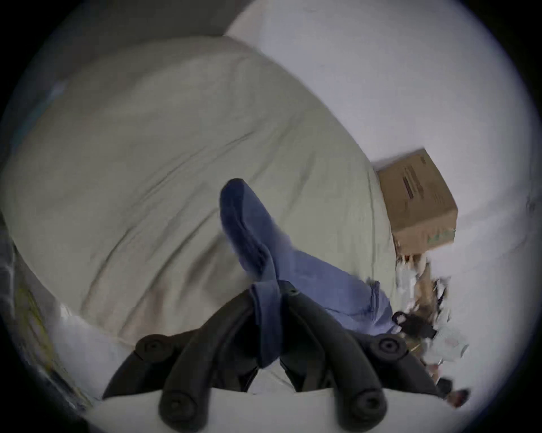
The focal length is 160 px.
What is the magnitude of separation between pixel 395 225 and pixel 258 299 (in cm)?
110.7

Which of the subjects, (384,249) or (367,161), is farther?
(367,161)

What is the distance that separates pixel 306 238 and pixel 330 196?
0.556ft

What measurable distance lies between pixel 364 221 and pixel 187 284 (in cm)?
55.9

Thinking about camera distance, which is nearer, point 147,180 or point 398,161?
point 147,180

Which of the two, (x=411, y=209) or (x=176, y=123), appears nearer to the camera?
(x=176, y=123)

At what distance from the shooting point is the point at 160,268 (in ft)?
0.45

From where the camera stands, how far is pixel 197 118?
21.9 centimetres

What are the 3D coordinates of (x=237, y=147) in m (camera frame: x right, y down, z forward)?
(-0.057, -0.119, 0.253)

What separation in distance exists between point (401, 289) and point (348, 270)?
663mm

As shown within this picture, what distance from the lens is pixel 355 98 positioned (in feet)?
2.38

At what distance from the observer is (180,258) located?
0.507ft

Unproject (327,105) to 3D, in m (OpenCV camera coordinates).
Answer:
(0.360, -0.711, 0.820)

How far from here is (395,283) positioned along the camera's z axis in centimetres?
62.0

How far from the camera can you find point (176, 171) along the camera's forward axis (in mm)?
178

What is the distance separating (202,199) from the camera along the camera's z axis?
0.19 metres

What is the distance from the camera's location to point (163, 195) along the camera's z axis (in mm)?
161
